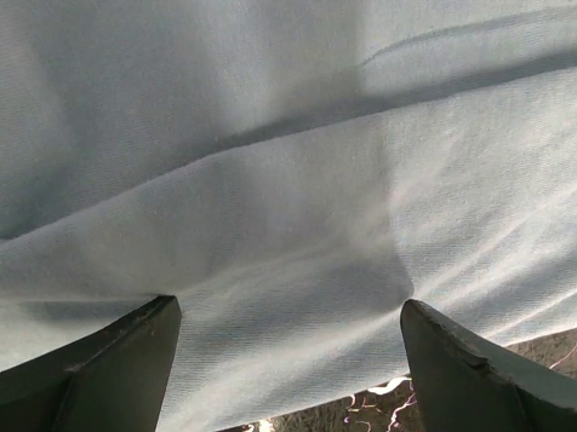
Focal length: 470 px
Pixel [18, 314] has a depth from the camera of 14.1 cm.
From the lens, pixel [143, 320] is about 11.8 cm away.
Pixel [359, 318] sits 16.0 cm from the camera.
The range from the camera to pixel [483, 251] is 15.6 cm.
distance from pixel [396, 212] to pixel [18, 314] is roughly 11.9 cm
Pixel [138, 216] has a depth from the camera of 13.0 cm.
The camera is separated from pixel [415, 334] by 13.3 cm.
